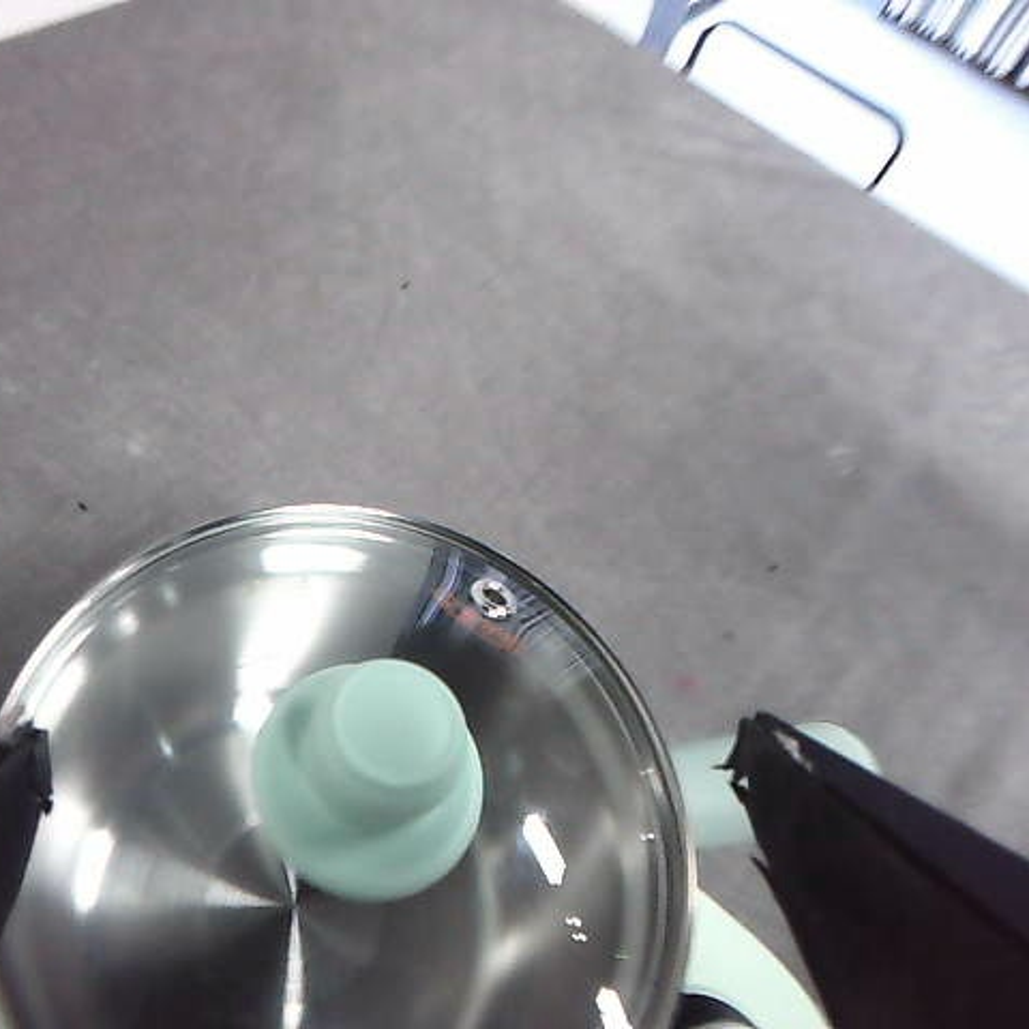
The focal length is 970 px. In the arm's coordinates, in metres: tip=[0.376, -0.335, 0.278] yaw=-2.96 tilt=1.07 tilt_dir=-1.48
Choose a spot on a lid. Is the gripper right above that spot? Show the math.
Lid: at (161, 912)
Where the gripper would land: (310, 999)
Gap right in the image ≈ -0.034 m
Gap up in the image ≈ 0.015 m
Image right, in the arm's axes = (cos(yaw), sin(yaw)) = (cos(-2.96), sin(-2.96)) = (-0.984, -0.181)
Image up, in the arm's axes = (-sin(yaw), cos(yaw)) = (0.181, -0.984)
Move = gap right × image right + gap up × image up = -0.034 × (-0.984, -0.181) + 0.015 × (0.181, -0.984) = (0.036, -0.009) m
New position = tip + move = (0.376, -0.335) + (0.036, -0.009) = (0.412, -0.344) m
Length of the move = √(0.036² + (-0.009)²) = 0.037 m
Lined up (within 0.02 m)? 0.037 ≥ 0.02, so no
